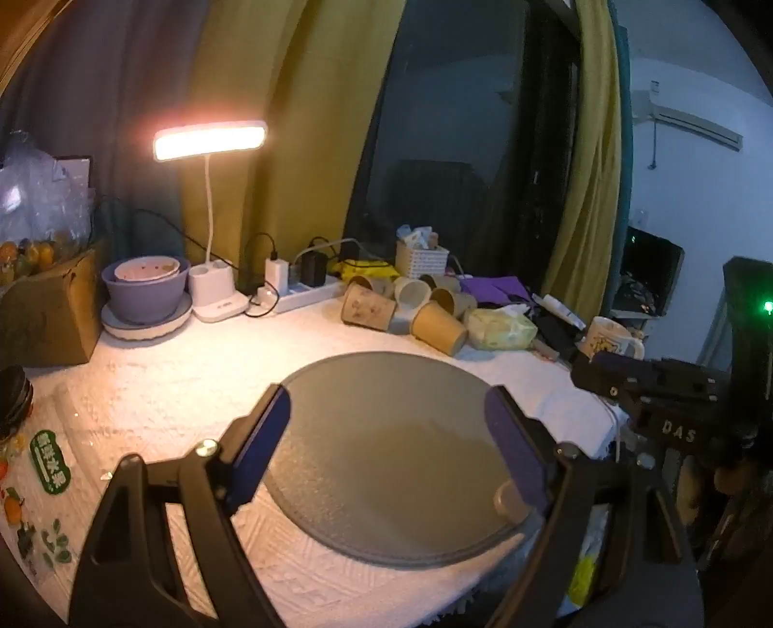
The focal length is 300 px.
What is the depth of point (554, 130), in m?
0.94
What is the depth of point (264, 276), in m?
0.54
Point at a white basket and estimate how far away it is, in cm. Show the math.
Position in the image: (411, 262)
Endpoints: (395, 257), (446, 265)
Span in pixels = √((446 - 395)² + (265 - 257)²) = 52 px
True span ≈ 12.0 cm
Distance = focal length · true span / span in pixels = 300 · 12.0 / 52 = 69.2 cm
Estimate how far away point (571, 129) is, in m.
0.90
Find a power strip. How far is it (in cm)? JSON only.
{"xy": [299, 295], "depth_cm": 54.5}
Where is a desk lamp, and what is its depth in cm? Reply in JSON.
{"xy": [216, 297], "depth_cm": 47.2}
